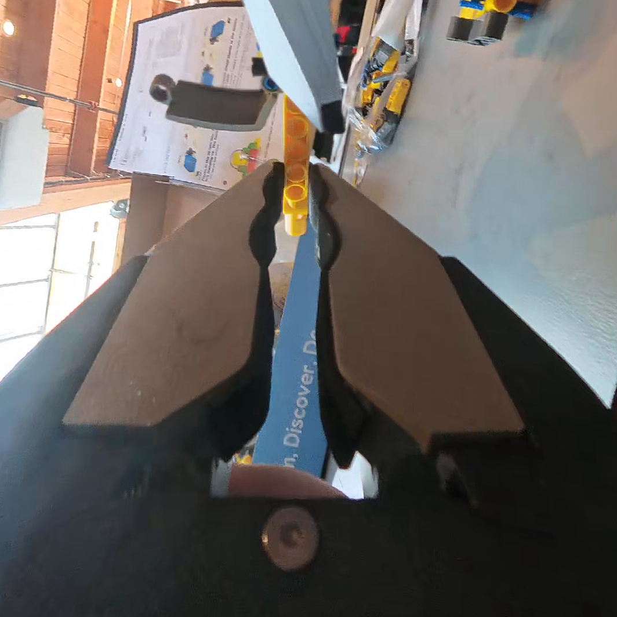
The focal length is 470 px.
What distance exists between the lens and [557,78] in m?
0.12

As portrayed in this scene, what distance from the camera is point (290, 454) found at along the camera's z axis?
1.260ft

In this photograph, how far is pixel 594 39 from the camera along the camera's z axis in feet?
0.36

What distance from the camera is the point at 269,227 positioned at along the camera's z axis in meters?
0.11

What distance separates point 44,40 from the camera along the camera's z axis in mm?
3907

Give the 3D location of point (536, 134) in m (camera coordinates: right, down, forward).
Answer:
(0.068, -0.054, 0.133)

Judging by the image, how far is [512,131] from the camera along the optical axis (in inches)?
5.81

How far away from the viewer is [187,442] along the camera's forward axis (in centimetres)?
7.1

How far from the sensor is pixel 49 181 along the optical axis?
4.57 meters

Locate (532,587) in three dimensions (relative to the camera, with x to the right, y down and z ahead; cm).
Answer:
(2.2, 2.6, 5.4)

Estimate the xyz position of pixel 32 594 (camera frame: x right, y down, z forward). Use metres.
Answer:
(-0.027, 0.026, 0.052)

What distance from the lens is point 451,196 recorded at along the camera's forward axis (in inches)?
7.69
